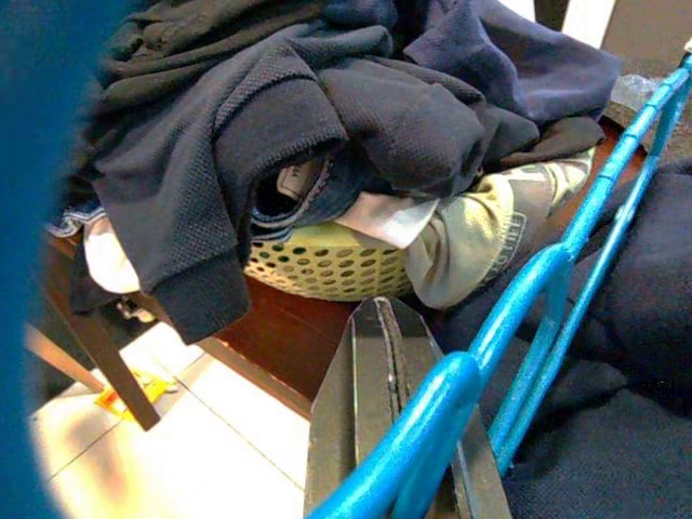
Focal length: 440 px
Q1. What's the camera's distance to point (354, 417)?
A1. Around 6.9 cm.

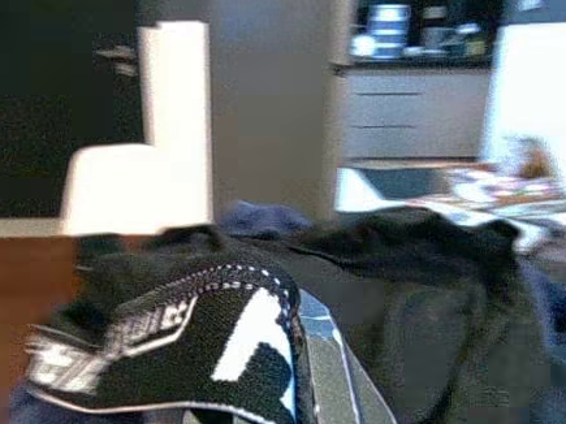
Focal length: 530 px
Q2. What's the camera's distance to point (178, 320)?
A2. Around 8.7 cm.

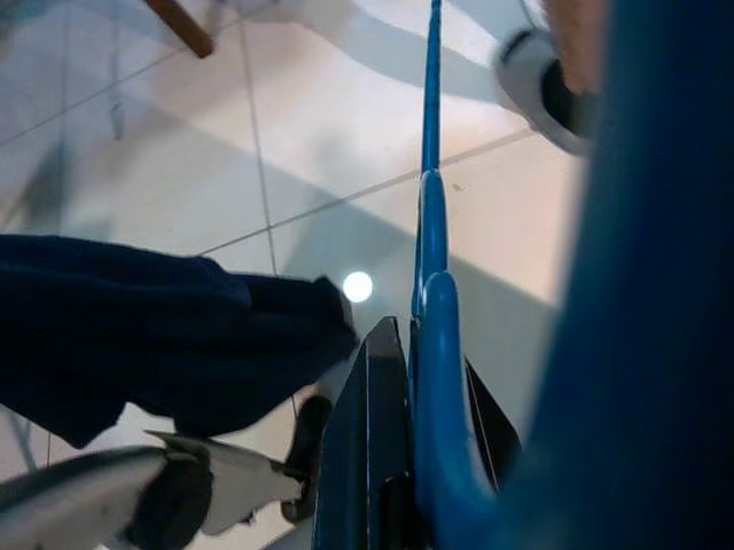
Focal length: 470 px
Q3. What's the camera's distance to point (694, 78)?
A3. Around 9.4 cm.

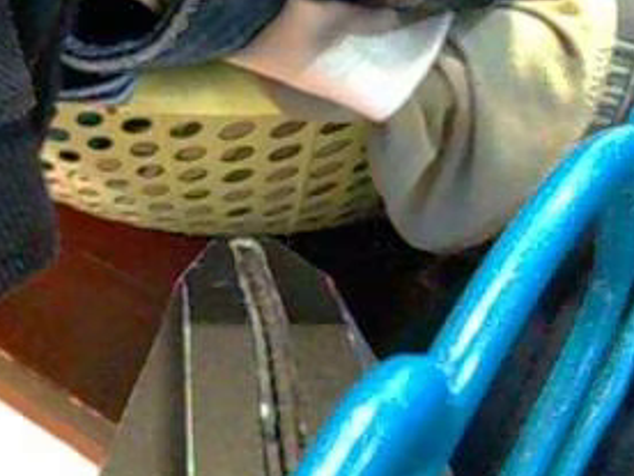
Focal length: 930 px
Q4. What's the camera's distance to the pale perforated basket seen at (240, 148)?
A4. Around 21.5 cm.

